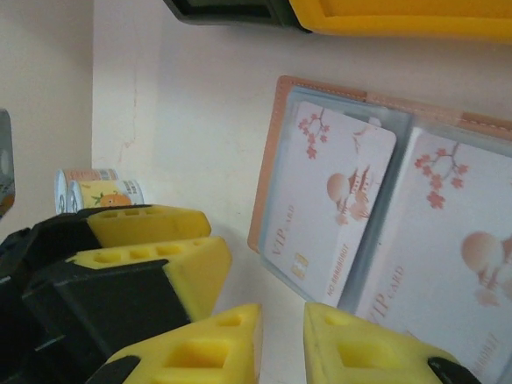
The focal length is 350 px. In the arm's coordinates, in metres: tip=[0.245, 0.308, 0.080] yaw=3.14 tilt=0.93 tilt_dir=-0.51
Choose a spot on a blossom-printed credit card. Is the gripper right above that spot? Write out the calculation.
Blossom-printed credit card: at (331, 164)
Where the gripper would land: (397, 279)
Offset right in the image ≈ -0.031 m
Offset up in the image ≈ 0.044 m
Image right, in the arm's axes = (cos(yaw), sin(yaw)) = (cos(3.14), sin(3.14)) = (-1.000, 0.002)
Image up, in the arm's axes = (-sin(yaw), cos(yaw)) = (-0.002, -1.000)
Move = offset right · image right + offset up · image up = -0.031 · (-1.000, 0.002) + 0.044 · (-0.002, -1.000) = (0.031, -0.044) m
Goal = tip + move = (0.245, 0.308) + (0.031, -0.044) = (0.276, 0.264) m
Distance to move = √(0.031² + (-0.044)²) = 0.054 m
Lined up (within 0.02 m)? 0.054 ≥ 0.02, so no
